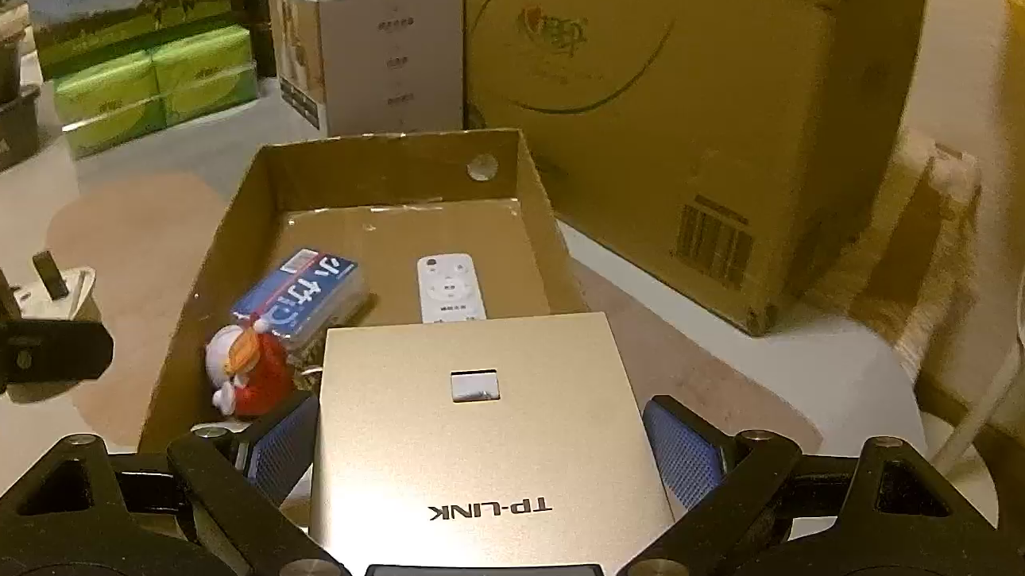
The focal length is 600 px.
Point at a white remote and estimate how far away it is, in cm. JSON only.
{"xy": [450, 286], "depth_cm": 38.5}
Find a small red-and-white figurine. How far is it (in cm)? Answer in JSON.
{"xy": [245, 361], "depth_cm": 26.6}
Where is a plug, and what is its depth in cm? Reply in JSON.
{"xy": [52, 290], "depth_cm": 15.7}
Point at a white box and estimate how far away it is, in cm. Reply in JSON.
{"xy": [373, 52], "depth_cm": 44.4}
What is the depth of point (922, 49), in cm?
63.5
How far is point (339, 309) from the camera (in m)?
0.359
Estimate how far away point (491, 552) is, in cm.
10.6
